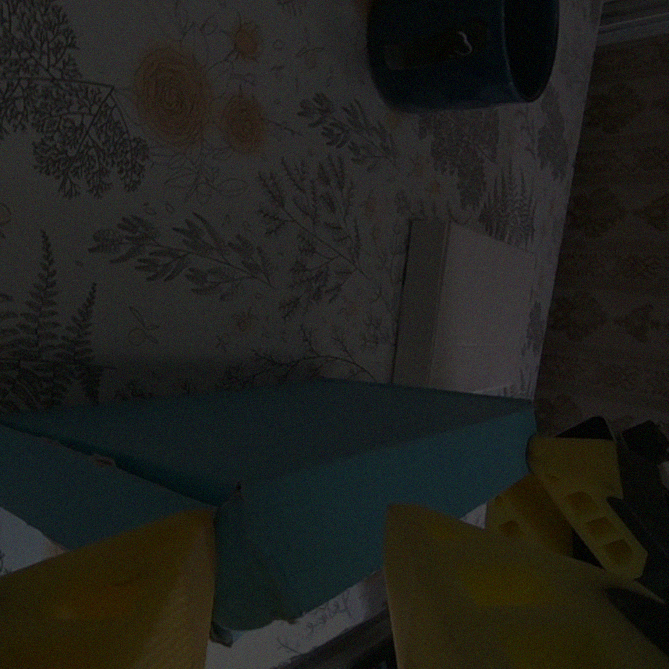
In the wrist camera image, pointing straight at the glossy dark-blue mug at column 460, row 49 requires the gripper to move up.
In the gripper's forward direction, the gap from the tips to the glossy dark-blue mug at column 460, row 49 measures 23.4 centimeters.
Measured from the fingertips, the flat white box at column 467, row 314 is 36.0 centimeters away.
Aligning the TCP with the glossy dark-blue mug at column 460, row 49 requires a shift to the right.
